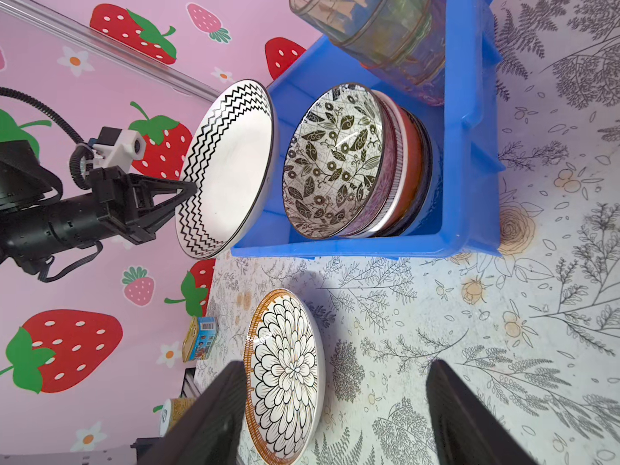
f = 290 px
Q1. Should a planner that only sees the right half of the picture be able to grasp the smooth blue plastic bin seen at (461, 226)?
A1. yes

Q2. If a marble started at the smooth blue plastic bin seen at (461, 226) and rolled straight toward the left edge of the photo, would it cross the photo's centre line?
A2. yes

